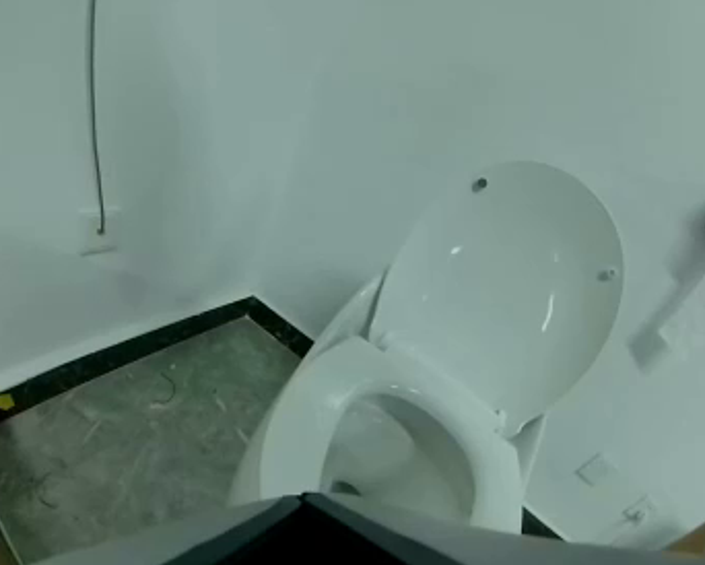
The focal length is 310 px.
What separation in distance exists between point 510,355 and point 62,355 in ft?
2.963

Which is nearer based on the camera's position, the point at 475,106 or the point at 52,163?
the point at 52,163

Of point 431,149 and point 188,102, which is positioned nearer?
point 188,102

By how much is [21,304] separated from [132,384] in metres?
0.353

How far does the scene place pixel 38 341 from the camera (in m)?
0.435

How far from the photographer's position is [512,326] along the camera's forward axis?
1.628 ft

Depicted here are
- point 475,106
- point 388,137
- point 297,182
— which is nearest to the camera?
point 475,106

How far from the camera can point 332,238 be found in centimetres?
94.2

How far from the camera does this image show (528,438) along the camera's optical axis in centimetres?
45.8

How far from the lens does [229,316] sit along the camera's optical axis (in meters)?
1.031

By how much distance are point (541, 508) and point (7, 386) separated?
1417 millimetres

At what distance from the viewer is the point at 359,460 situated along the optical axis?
0.508 metres

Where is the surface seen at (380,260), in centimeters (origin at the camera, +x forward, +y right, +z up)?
(90.2, 7.9, 6.2)

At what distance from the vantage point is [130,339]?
0.658 meters

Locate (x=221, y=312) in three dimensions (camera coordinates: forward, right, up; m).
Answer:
(0.976, -0.435, -0.091)

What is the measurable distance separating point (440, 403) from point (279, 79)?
803 millimetres

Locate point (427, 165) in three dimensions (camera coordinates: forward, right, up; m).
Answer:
(0.806, 0.194, 0.297)

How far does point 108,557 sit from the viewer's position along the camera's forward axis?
41 mm

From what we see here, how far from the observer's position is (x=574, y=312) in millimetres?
467

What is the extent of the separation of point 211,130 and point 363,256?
1.686ft

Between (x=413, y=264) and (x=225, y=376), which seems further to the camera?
(x=225, y=376)

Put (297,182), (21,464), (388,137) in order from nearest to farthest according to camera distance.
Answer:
(21,464)
(388,137)
(297,182)

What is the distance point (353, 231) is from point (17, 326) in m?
0.853
